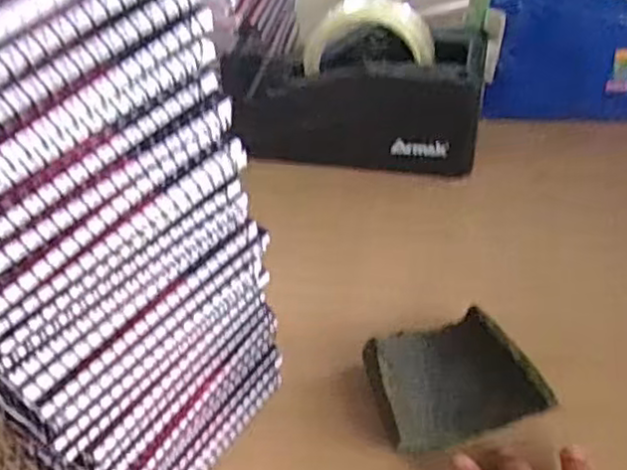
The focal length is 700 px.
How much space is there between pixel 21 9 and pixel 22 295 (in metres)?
0.094

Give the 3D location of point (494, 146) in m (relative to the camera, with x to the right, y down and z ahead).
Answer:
(0.145, -0.071, 0.572)

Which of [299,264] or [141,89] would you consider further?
[299,264]

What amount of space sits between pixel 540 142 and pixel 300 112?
0.197 metres

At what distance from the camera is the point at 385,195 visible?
0.543m

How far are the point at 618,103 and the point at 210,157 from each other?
39.6 cm

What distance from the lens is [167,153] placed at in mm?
265

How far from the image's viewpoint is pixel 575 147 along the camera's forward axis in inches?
22.43

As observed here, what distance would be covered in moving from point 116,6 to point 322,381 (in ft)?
0.955

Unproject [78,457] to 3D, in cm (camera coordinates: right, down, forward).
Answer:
(-10.4, 9.9, 30.4)

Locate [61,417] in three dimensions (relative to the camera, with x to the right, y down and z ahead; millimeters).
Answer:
(-105, 76, 286)

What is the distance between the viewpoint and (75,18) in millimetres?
216

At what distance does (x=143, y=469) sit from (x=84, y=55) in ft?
0.697

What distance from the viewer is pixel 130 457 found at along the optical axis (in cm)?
33.5

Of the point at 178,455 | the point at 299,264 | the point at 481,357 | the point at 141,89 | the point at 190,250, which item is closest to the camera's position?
the point at 141,89

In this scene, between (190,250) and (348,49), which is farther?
(348,49)

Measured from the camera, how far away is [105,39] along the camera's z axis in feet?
0.745

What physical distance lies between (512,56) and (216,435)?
1.173 feet

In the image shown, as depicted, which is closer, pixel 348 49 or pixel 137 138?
pixel 137 138

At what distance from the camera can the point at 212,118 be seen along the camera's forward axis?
0.898ft

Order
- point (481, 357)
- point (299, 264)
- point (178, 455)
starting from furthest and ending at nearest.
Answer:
point (299, 264) > point (481, 357) > point (178, 455)

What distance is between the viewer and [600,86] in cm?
53.9

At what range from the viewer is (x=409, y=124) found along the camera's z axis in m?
0.531
